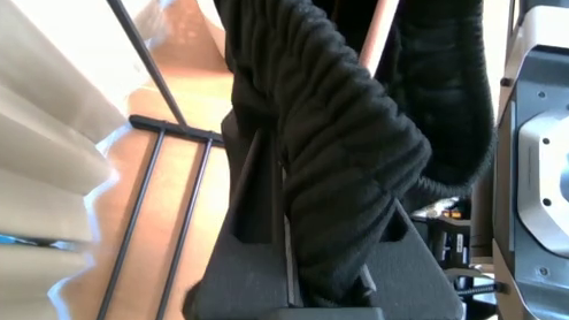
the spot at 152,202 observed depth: 121.5 cm
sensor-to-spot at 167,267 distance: 115.6 cm
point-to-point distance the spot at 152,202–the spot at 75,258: 27.0 cm
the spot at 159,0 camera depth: 131.7 cm
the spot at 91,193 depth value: 119.7 cm
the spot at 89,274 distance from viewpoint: 115.0 cm
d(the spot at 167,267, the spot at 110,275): 17.5 cm
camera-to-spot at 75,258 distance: 105.6 cm
